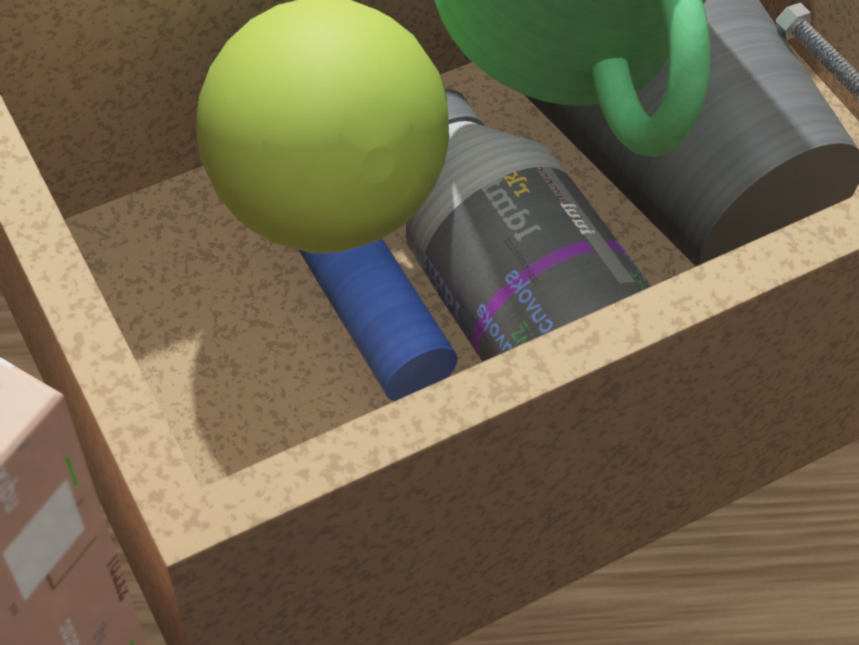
Q: how much farther is the cylinder at column 384, row 317 compared to the spot at column 576, row 353
Measure in m. Digits only.
A: 0.117
Q: Camera-to-spot at column 470, row 414 range (m)? Digits only.
A: 0.339
Q: What depth does the camera see the spot at column 578, row 361 at (m)? Digits only.
A: 0.347
Q: How much farther away does the spot at column 122, row 203 sit than the spot at column 633, row 428 (m)? Digits only.
A: 0.134
Q: From the camera, how far is the spot at column 110, row 352 (m)? Digits only.
A: 0.346
Q: How far away does the spot at column 184, row 480 sit from the point where this was shot (m)? Digits only.
A: 0.329
Q: Can you estimate how far the spot at column 576, row 353 is from the cylinder at column 384, row 317 (m)? Digits only.
A: 0.126
